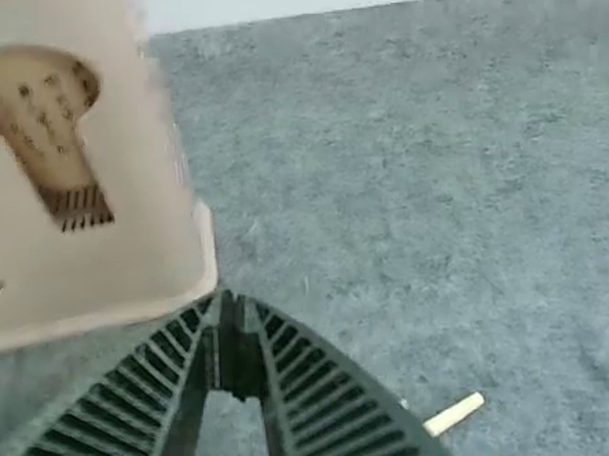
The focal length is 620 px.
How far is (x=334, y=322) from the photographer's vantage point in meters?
0.25

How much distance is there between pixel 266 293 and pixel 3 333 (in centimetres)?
10.9

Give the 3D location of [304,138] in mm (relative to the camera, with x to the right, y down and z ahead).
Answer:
(0, -50, 341)

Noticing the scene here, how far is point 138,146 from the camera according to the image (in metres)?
0.20

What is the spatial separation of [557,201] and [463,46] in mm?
146

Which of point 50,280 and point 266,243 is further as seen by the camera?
point 266,243

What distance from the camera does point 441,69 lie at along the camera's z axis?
0.37 meters

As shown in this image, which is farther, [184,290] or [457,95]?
[457,95]

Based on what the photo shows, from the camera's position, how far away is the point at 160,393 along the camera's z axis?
3.74 inches

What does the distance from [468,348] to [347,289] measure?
0.176 feet

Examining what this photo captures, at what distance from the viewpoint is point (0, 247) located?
220 millimetres

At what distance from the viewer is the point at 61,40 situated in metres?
0.17

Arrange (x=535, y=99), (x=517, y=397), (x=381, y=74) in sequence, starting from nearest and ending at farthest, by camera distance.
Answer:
(x=517, y=397), (x=535, y=99), (x=381, y=74)

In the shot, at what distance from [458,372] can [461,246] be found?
0.205ft

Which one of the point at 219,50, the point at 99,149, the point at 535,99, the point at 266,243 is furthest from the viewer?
the point at 219,50

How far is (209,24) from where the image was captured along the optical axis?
0.45 m

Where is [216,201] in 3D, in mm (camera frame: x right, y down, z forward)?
(-45, -14, 311)

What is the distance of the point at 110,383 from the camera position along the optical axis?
9.4 centimetres

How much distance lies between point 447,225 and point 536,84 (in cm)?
12.5

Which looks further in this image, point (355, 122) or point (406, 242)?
point (355, 122)

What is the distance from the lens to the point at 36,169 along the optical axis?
0.671 feet

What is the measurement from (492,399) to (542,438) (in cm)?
1.9

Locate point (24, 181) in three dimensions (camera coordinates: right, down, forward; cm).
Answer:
(-9.3, -1.5, 20.1)
